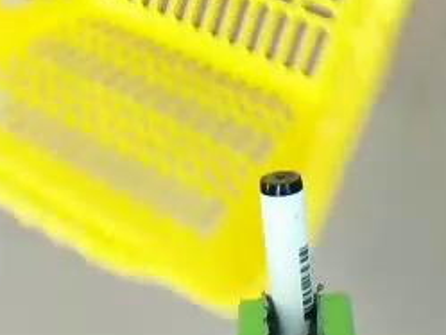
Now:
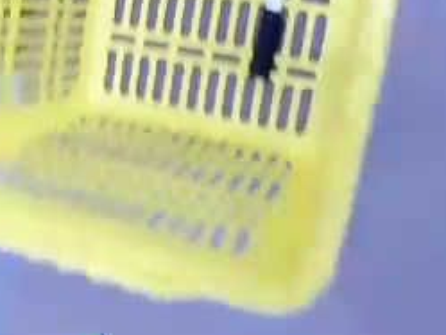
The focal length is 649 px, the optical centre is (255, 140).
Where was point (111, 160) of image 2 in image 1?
[96, 79]
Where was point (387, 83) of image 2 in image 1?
[410, 36]
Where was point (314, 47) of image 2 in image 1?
out of view
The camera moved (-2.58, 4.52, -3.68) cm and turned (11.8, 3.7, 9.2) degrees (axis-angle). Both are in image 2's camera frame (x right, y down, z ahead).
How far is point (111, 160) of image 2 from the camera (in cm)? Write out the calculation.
Match in image 1: (96, 79)
Lens distortion: small
Without the rotation = (96, 79) rotated by (-11.8, -3.7, -9.2) degrees = (53, 243)
Shift in y = 243 - 160 = 83 px
Pixels from centre = 243 - 140 = 103 px
Depth = (focal length * move down - pixels from centre * move ahead) / shift = (649 * 4.52 - 103 * (-3.68)) / 83 = (2933.48 - (-379.04)) / 83 = 3312.52 / 83 = 39.9 cm
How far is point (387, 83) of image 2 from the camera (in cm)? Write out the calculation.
Match in image 1: (410, 36)
Lens distortion: too large to triangulate
Depth by eye: about 44.6 cm
